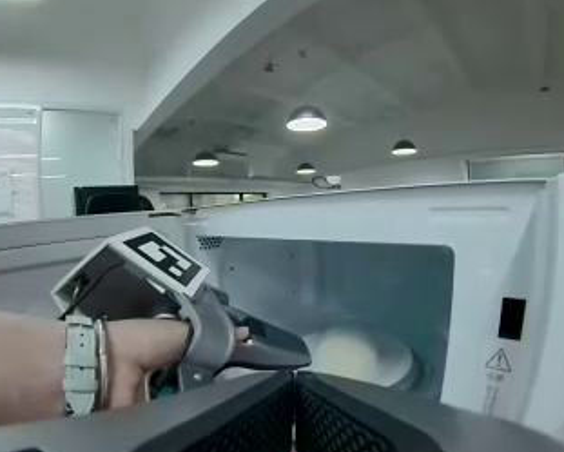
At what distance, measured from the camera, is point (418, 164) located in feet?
17.007

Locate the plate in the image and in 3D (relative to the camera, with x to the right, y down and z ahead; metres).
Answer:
[361,360], at (0.090, 0.153, 0.281)

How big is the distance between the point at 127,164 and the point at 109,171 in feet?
0.729

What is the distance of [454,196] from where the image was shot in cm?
12.5

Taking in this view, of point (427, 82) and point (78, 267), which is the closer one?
point (78, 267)

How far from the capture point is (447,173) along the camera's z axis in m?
4.861

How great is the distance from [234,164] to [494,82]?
4991mm

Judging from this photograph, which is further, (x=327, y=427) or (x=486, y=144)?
(x=486, y=144)

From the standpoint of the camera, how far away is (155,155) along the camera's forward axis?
4814 mm

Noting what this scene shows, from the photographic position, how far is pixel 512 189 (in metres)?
0.104

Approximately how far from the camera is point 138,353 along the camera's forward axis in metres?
0.131

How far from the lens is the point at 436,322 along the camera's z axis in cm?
35.8

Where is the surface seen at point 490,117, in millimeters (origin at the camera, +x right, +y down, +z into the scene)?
(3527, -1928, 3787)

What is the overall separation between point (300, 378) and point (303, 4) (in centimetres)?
171.1

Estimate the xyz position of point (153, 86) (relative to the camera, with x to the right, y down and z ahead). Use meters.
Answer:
(-1.334, -1.442, 2.553)

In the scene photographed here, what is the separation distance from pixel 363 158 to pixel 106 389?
596.6 cm

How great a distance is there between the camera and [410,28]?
2607 millimetres

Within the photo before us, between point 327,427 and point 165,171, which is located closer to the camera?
point 327,427
